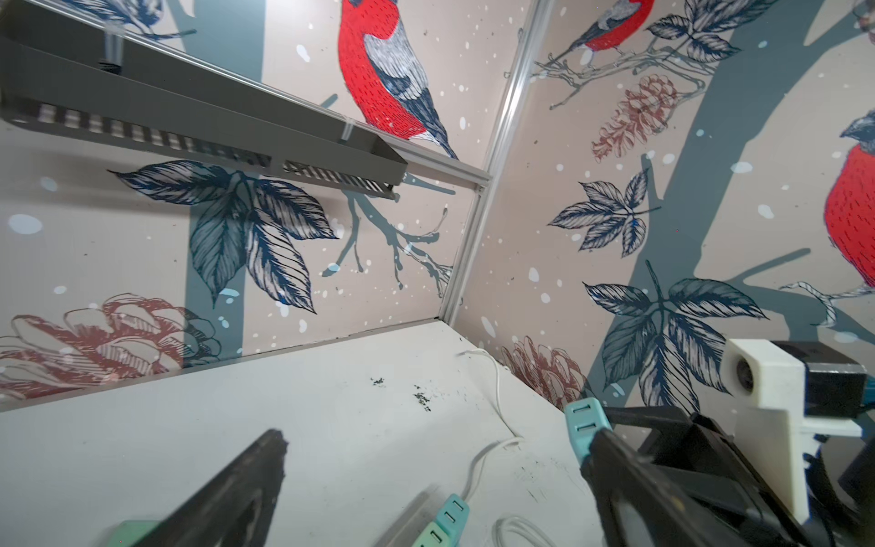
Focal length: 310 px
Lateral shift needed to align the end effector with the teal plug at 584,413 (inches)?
right: 4.3 in
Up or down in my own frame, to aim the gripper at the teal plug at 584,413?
down
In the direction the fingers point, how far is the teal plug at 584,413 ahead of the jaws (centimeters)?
9.2 cm
